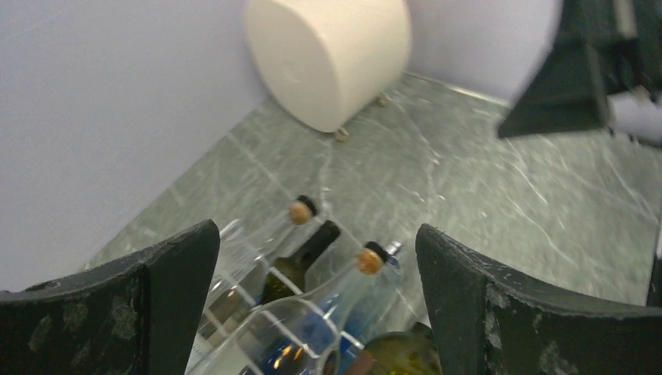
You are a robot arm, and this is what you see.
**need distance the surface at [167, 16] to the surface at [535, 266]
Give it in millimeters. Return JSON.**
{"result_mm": 636}

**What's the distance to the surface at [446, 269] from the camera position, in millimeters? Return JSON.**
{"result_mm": 110}

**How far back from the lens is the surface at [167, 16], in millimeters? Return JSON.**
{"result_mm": 494}

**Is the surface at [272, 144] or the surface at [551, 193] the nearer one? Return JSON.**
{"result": "surface at [551, 193]"}

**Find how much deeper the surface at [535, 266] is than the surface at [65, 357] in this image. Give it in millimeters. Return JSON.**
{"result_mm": 395}

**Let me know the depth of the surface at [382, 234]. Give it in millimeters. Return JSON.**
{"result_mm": 510}

